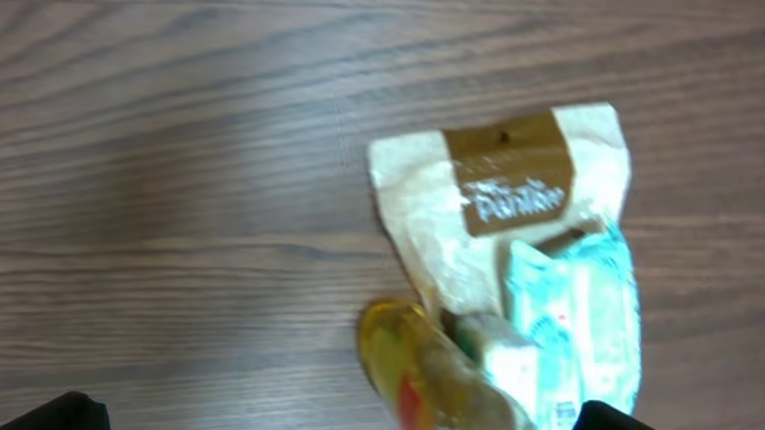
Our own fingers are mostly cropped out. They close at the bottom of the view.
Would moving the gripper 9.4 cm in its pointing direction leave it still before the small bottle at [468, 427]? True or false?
false
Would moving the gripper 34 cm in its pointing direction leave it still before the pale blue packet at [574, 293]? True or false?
false
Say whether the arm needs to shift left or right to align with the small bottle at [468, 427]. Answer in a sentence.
For alignment with the small bottle at [468, 427], the direction of travel is right.
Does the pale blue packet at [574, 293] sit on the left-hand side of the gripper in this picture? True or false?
false
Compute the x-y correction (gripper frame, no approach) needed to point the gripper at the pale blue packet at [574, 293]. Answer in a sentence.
The gripper should go 13.1 cm to the right and 6.5 cm down.
